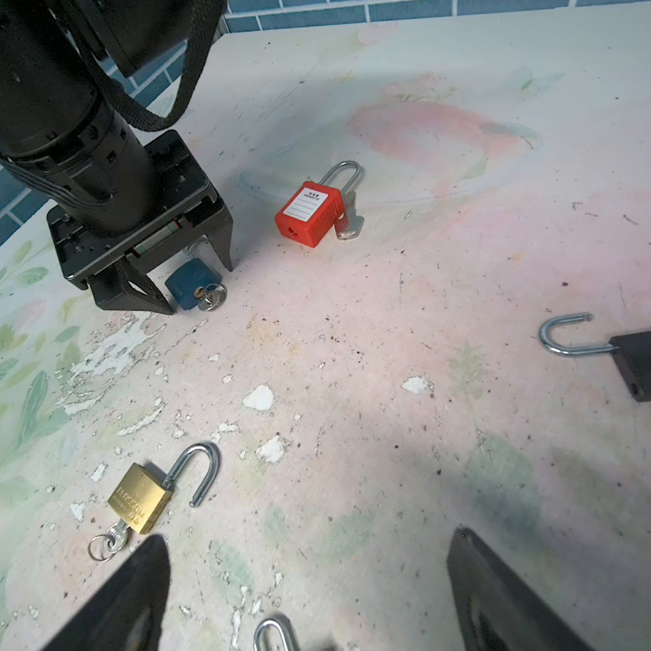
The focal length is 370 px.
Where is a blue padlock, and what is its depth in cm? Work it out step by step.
Position in the image: (191, 276)
Edge pixels: (175, 298), (207, 266)
Apparent size = √((207 - 175)² + (298 - 266)²) = 45 px
Physical size ≈ 3.6 cm
Distance from the camera = focal length × physical size / apparent size = 370 × 3.6 / 45 = 29.6 cm
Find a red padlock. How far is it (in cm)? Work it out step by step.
Position in the image: (314, 209)
Edge pixels: (303, 183), (340, 219)
Apparent size = √((340 - 303)² + (219 - 183)²) = 52 px
Physical size ≈ 4.4 cm
Distance from the camera = focal length × physical size / apparent size = 370 × 4.4 / 52 = 31.3 cm
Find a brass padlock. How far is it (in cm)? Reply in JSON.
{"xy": [140, 498], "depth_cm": 22.8}
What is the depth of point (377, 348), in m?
0.24
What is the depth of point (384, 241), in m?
0.28
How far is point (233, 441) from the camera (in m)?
0.24
